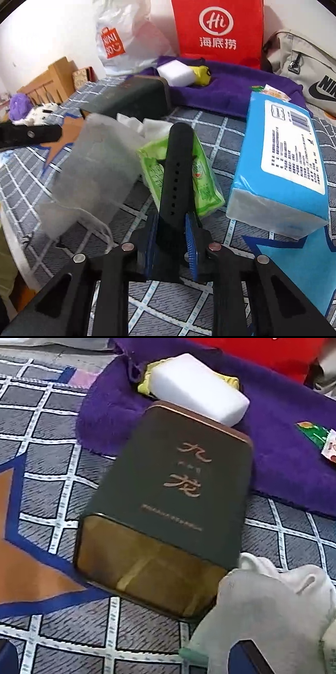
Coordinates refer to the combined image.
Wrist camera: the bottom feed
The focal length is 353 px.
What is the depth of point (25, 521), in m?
0.22
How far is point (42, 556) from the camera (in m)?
0.21
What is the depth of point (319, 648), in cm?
17.7
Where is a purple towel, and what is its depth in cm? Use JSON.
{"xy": [296, 448], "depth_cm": 34.2}
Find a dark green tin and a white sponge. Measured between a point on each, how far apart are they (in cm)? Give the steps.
Dark green tin: at (175, 505), depth ~ 17.0 cm
White sponge: at (198, 391), depth ~ 27.2 cm
Difference in the image plane ~ 12.1 cm
Depth difference = 27.2 - 17.0 = 10.2 cm
Total distance = sqrt(difference in the image plane**2 + depth difference**2) = sqrt(12.1**2 + 10.2**2) = 15.8 cm
